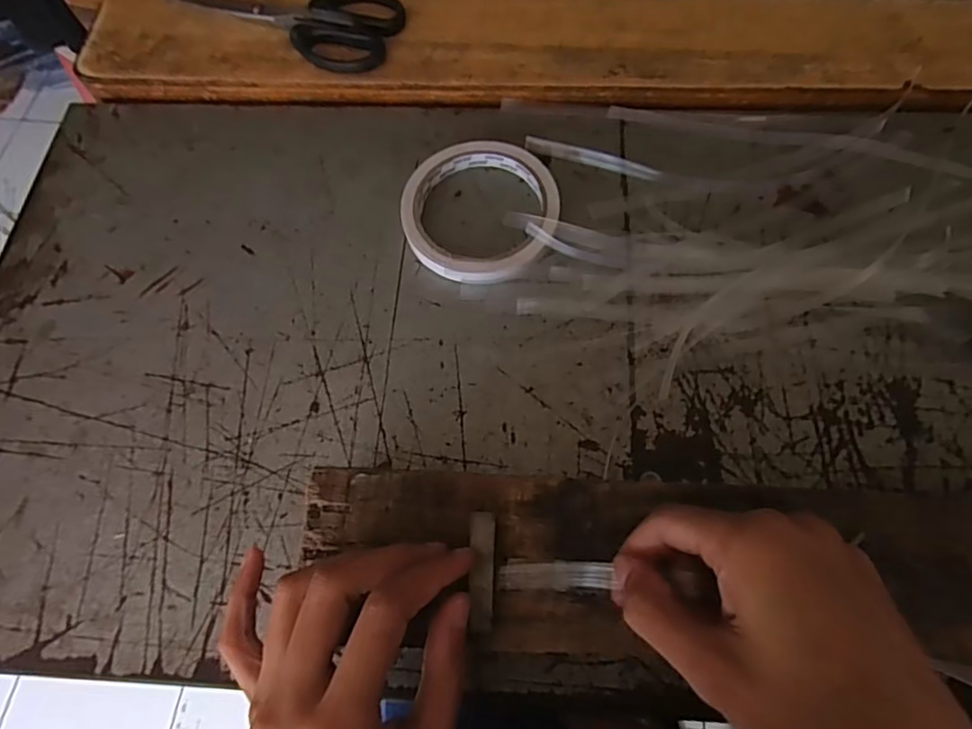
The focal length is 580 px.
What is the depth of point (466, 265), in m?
0.35
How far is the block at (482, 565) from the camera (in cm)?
23.5
